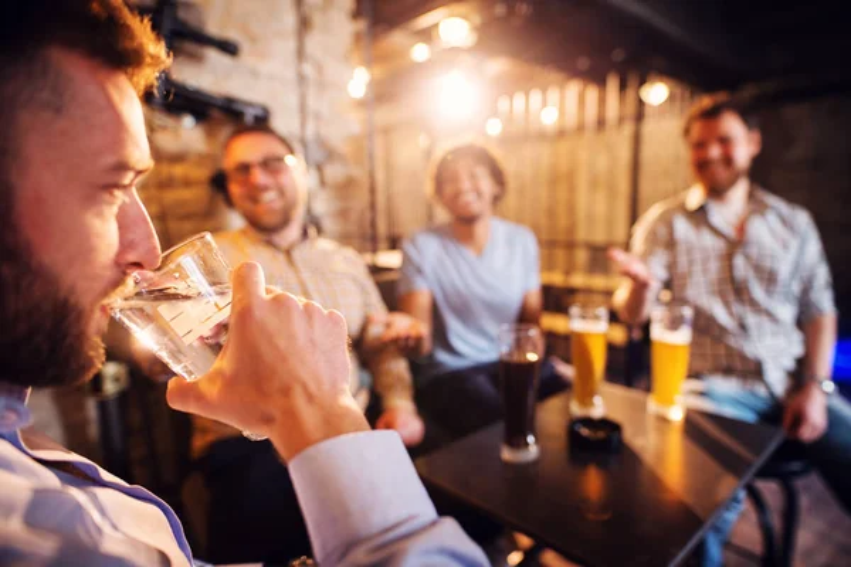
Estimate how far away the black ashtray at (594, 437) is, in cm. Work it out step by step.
Edge pixels: (567, 434), (622, 434)
Physical span ≈ 13.8 cm
Apparent span = 622 − 567 = 55 px
Focal length ≈ 480 px
Depth = focal length × physical span / apparent span = 480 × 13.8 / 55 = 120.4 cm
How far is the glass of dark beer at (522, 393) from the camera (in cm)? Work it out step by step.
Edge pixels: (522, 324), (522, 463)
Physical span ≈ 34.9 cm
Apparent span = 463 − 324 = 139 px
Depth = focal length × physical span / apparent span = 480 × 34.9 / 139 = 120.5 cm
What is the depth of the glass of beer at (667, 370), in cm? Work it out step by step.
Edge pixels: (672, 304), (666, 419)
Physical span ≈ 34.6 cm
Apparent span = √((672 − 666)² + (419 − 304)²) = 115 px
Depth = focal length × physical span / apparent span = 480 × 34.6 / 115 = 144.4 cm
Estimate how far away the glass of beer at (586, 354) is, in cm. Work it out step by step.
Edge pixels: (588, 305), (588, 417)
Physical span ≈ 34.1 cm
Apparent span = 417 − 305 = 112 px
Depth = focal length × physical span / apparent span = 480 × 34.1 / 112 = 146.1 cm
